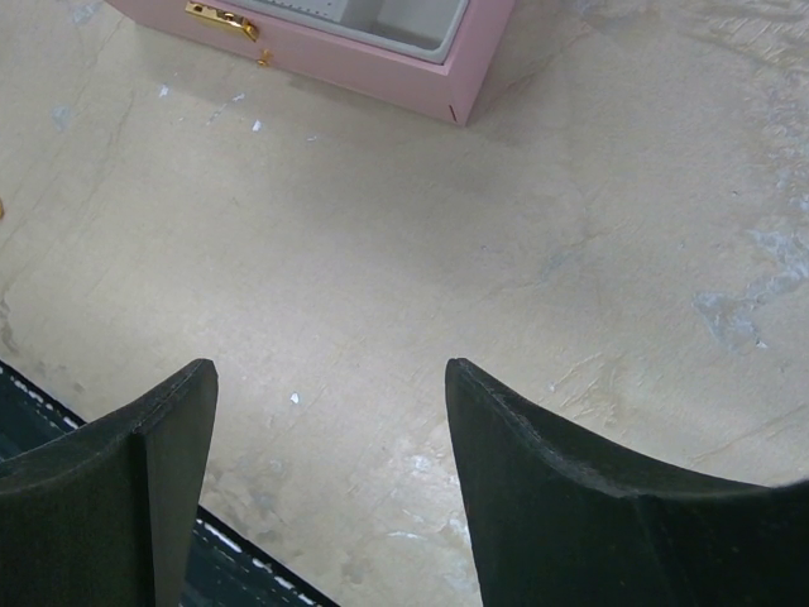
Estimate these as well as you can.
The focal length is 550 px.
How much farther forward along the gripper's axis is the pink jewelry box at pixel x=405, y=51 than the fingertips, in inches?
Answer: About 5.3 in
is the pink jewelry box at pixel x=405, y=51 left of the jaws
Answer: No
